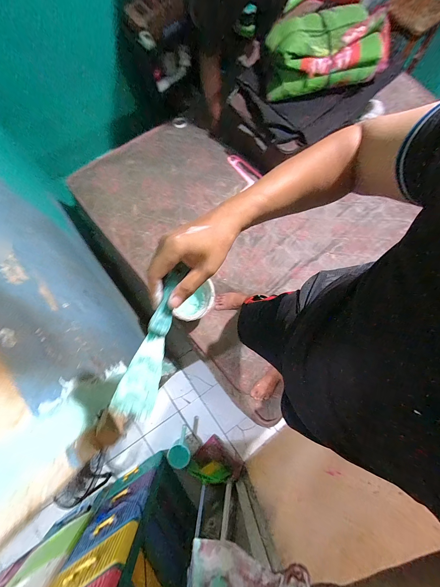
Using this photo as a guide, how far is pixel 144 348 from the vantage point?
28.8 cm

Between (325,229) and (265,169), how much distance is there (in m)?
0.51

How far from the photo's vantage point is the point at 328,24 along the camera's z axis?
1.15 m

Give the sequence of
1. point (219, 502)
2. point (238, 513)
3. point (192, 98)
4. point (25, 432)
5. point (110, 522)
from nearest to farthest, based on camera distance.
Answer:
1. point (25, 432)
2. point (110, 522)
3. point (238, 513)
4. point (219, 502)
5. point (192, 98)

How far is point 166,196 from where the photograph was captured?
1378 mm

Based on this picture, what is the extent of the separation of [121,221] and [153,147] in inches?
22.57

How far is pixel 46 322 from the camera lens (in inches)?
18.73

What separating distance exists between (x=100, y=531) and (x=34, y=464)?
1197 millimetres

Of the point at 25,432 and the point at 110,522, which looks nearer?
the point at 25,432

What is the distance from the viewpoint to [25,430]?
273 mm

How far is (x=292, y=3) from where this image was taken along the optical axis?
1644 mm

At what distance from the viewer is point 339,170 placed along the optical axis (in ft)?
1.10

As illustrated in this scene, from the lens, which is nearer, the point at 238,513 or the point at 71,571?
the point at 71,571

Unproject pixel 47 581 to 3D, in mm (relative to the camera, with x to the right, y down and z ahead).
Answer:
(-708, 1183, 867)

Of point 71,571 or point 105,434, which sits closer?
point 105,434

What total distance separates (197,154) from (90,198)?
2.212 feet

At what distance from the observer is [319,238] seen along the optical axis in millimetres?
1399

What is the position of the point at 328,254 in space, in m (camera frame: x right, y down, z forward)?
(0.577, -0.206, 1.368)

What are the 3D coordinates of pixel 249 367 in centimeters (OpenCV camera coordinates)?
(14.8, 39.3, 125.1)

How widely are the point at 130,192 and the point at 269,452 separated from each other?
178.9 centimetres

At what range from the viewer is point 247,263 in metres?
1.36

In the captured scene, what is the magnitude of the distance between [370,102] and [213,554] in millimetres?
2006

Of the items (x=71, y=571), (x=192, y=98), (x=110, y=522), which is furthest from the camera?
(x=192, y=98)
